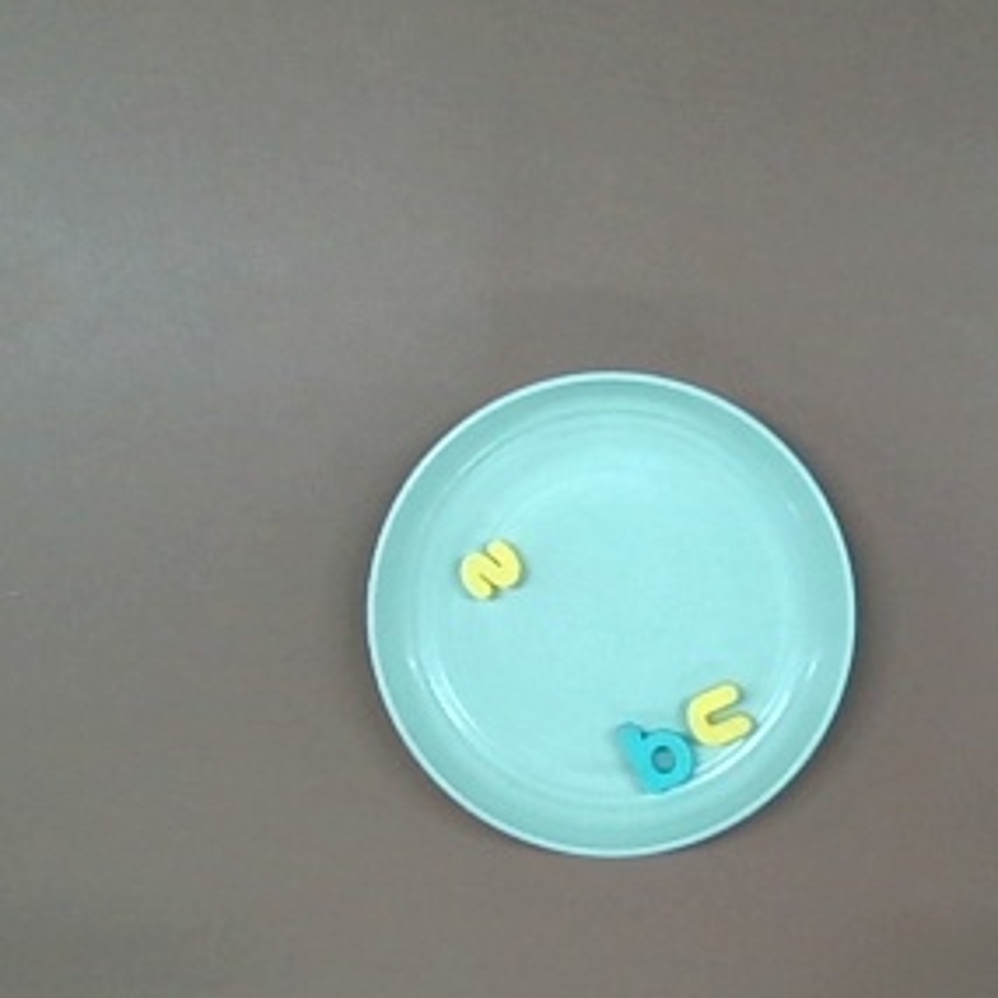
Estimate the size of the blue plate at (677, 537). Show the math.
Real size ≈ 20.0 cm
Opposite edges: (395, 723), (827, 506)
Apparent size = √((827 − 395)² + (723 − 506)²) = 483 px
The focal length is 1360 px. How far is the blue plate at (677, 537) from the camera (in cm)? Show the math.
Depth = focal length × real size ÷ apparent size = 1360 × 20.0 ÷ 483 = 56.3 cm
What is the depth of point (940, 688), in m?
0.58
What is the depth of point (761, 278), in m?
0.56
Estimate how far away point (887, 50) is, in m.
0.55
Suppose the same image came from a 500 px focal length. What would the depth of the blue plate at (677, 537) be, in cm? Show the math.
Depth = focal length × real size ÷ apparent size = 500 × 20.0 ÷ 483 = 20.7 cm
